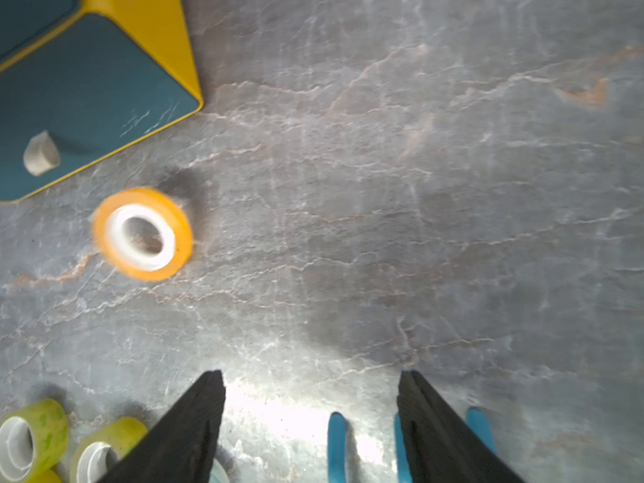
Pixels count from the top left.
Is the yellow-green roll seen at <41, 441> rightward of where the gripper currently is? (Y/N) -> N
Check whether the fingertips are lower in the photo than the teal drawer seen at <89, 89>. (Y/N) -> Y
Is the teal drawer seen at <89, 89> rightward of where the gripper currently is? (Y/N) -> N
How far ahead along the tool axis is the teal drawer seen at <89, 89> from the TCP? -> 96 mm
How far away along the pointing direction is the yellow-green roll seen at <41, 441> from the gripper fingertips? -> 36 mm
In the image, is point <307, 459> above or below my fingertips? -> below
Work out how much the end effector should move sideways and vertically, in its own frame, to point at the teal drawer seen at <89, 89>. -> 116 mm left, 88 mm up
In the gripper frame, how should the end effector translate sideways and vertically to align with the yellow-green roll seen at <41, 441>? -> 171 mm left, 100 mm down
